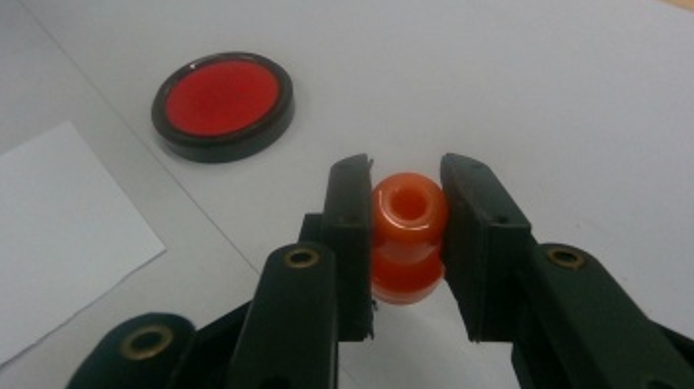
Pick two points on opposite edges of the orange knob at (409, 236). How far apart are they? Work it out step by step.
Real span ~ 2.9 cm
Opposite edges: (409, 173), (409, 303)
Span in pixels = 303 - 173 = 130 px
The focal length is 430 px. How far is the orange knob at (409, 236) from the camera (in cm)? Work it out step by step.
Distance = focal length * real span / span in pixels = 430 * 2.9 / 130 = 9.6 cm
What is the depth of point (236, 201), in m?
0.19
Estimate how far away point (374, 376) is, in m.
0.14
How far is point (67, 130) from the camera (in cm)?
21.7
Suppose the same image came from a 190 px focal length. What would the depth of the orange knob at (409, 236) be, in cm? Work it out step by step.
Distance = focal length * real span / span in pixels = 190 * 2.9 / 130 = 4.2 cm
